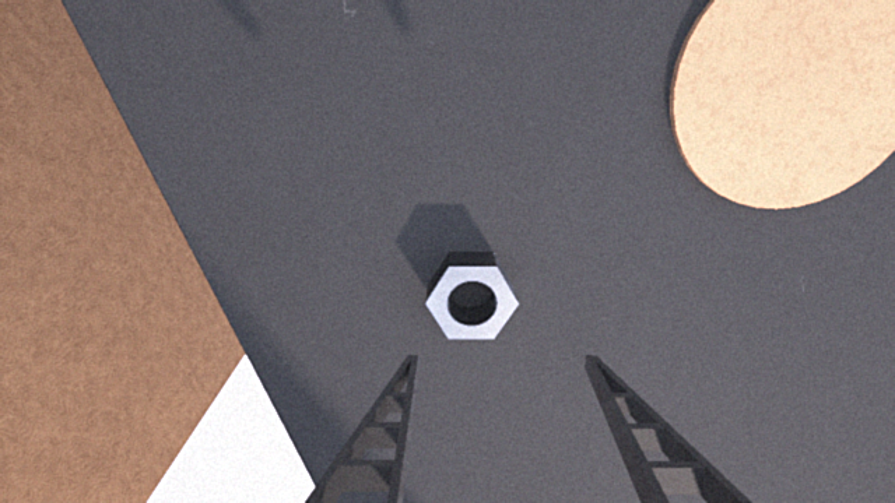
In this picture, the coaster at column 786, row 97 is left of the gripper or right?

I'd say right.

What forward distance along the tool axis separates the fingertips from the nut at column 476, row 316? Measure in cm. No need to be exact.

6 centimetres more.

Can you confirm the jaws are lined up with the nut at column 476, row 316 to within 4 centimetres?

Yes

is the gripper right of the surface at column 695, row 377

No

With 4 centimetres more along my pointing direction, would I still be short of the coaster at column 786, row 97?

Yes

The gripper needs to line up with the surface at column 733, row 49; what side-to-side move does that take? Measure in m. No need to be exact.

Roughly 0.09 metres to the right.

